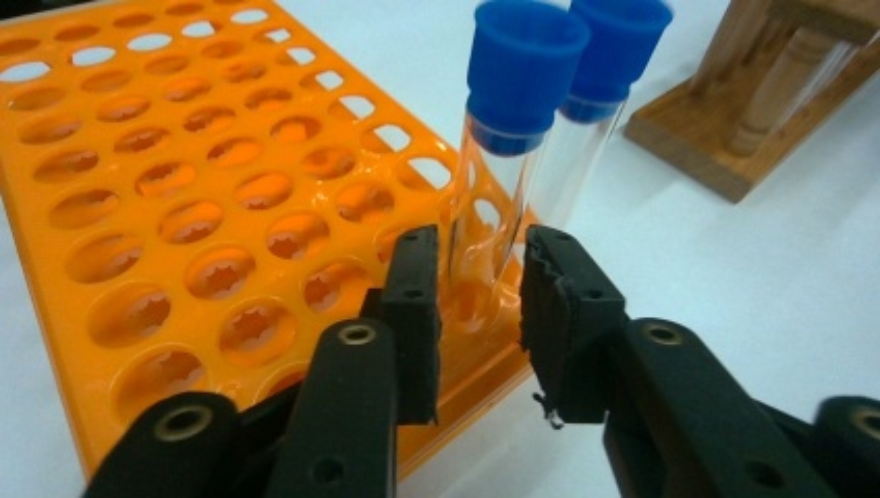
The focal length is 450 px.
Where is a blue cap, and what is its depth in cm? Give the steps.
Position in the image: (530, 36)
Endpoints: (469, 61), (572, 75)
Size in the image = √((572 − 469)² + (75 − 61)²) = 104 px
Physical size ≈ 1.5 cm
Depth = focal length × physical size ÷ size in the image = 450 × 1.5 ÷ 104 = 6.5 cm
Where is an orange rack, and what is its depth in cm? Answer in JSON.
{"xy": [221, 175], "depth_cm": 14.3}
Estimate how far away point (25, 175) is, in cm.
13.7
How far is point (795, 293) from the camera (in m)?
0.18
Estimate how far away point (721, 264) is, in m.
0.19
